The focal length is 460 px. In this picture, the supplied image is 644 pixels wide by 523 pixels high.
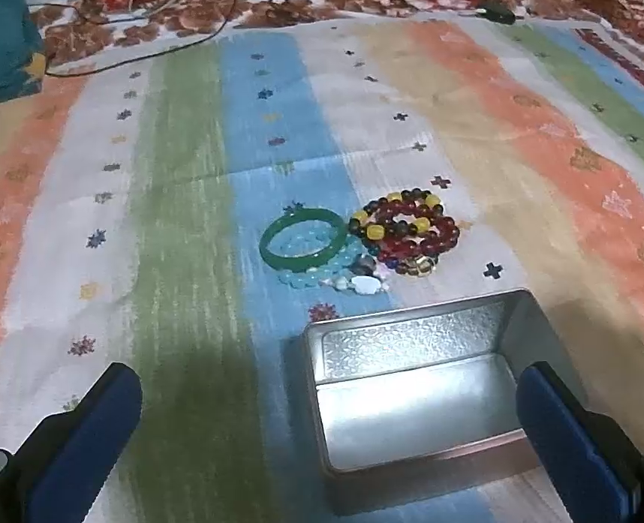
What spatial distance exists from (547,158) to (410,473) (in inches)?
15.59

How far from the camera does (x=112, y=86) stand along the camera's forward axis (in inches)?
23.79

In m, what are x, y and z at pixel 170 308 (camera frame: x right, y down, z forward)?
(-0.116, 0.037, 0.339)

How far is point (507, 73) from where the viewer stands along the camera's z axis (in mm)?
612

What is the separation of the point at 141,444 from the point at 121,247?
0.19 metres

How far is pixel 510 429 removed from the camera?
26.8 centimetres

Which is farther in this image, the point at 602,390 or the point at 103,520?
the point at 602,390

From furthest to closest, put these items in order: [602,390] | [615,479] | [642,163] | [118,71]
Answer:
1. [118,71]
2. [642,163]
3. [602,390]
4. [615,479]

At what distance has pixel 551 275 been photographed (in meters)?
0.35

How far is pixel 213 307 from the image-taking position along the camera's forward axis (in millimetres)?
341

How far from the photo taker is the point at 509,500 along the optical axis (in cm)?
22.7

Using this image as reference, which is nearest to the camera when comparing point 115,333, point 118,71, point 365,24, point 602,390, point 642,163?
point 602,390

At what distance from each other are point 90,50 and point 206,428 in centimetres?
75.5

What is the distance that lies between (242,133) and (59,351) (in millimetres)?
311

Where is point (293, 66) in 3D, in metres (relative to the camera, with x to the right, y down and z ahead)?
(-0.041, -0.280, 0.621)

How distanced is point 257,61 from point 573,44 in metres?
0.60

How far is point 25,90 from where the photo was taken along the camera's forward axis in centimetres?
62.6

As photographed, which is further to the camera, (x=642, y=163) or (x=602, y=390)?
(x=642, y=163)

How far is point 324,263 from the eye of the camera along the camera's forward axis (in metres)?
0.37

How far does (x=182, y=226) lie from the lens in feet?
1.32

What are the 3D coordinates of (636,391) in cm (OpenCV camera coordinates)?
(22.7, 9.7, 26.8)

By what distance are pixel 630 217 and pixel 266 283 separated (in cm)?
37.2
